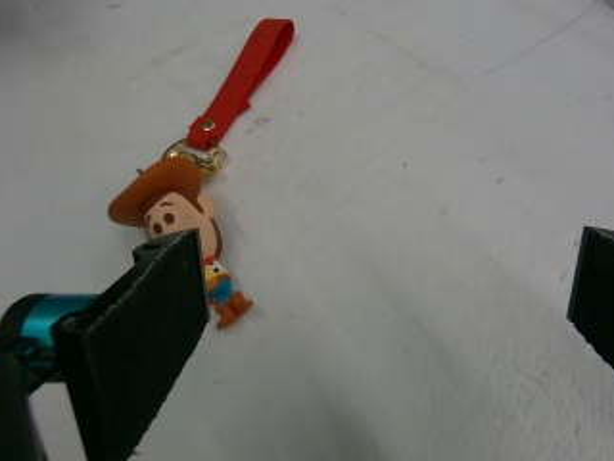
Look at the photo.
please estimate depth for the point at (486, 194)
Give it in centimeters.
Answer: 18.0 centimeters
please estimate depth for the point at (173, 302)
Give it in centimeters.
Answer: 8.5 centimeters
please estimate depth for the point at (459, 264)
Give it in centimeters.
Answer: 16.2 centimeters
please estimate depth for the point at (547, 60)
Give it in centimeters.
Answer: 22.8 centimeters
